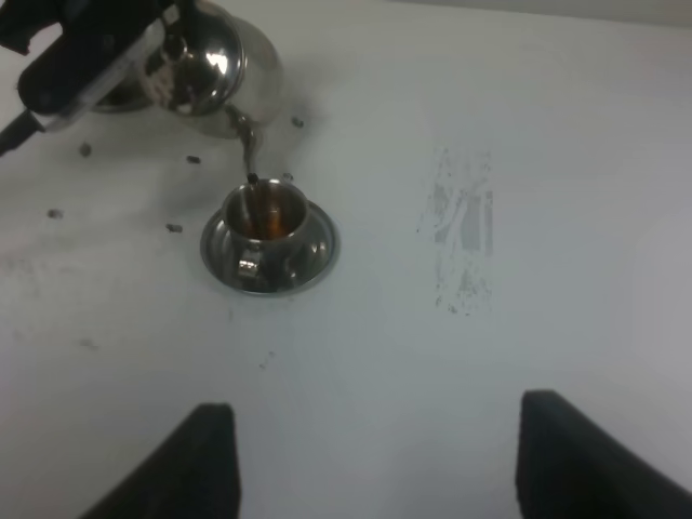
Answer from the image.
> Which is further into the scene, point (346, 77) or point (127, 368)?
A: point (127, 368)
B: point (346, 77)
B: point (346, 77)
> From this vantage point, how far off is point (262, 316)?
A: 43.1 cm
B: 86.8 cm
A: 43.1 cm
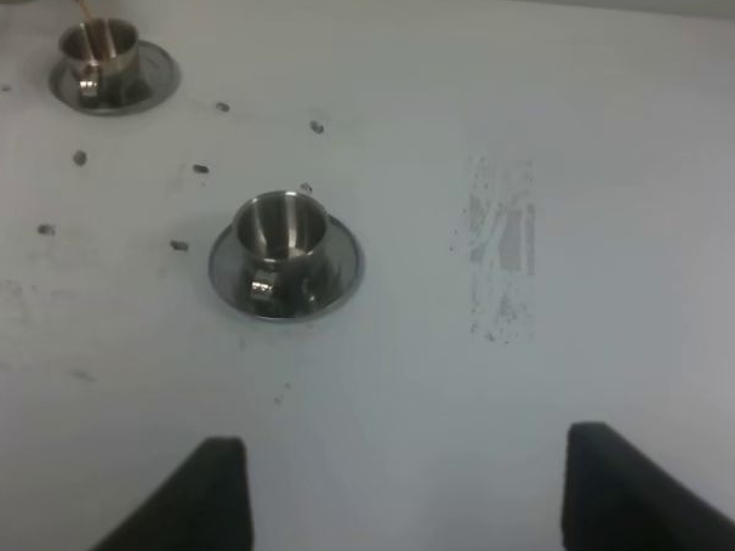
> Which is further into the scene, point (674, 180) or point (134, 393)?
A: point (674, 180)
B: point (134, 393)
A: point (674, 180)
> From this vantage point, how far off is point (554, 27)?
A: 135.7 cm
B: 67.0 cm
B: 67.0 cm
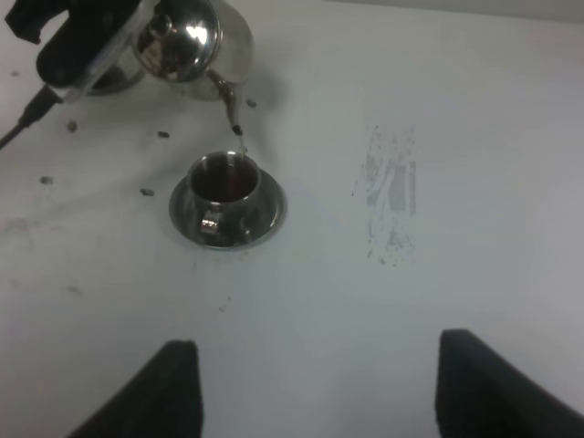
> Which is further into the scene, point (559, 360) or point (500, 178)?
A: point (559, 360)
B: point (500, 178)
B: point (500, 178)
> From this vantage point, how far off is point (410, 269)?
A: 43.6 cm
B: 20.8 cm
A: 43.6 cm
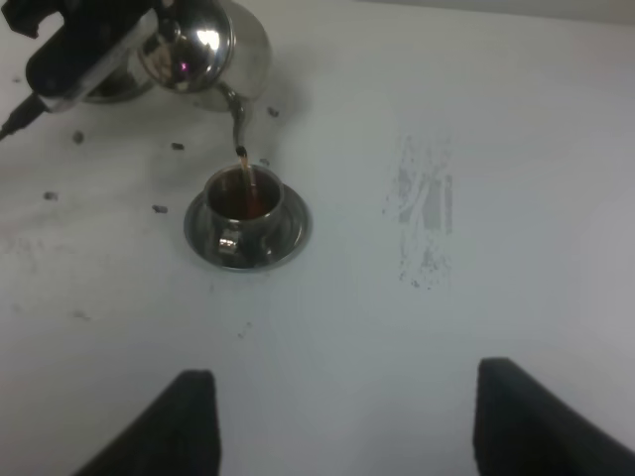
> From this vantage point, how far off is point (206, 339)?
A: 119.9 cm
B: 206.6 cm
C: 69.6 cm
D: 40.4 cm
D: 40.4 cm
